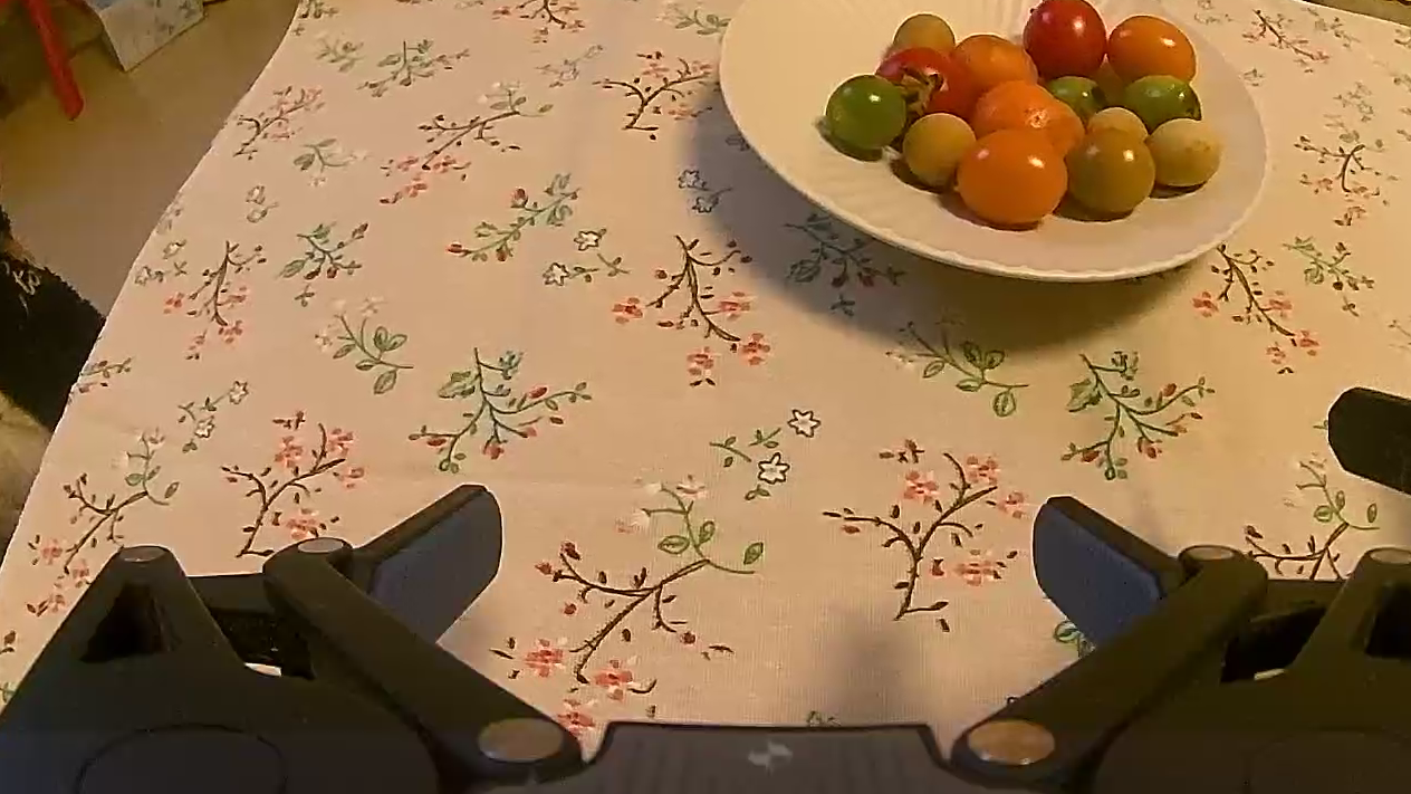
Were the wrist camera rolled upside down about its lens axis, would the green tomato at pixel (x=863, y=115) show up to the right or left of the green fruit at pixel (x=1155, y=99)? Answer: Right
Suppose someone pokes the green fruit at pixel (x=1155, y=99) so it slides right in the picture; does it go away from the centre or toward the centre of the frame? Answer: Away from the centre
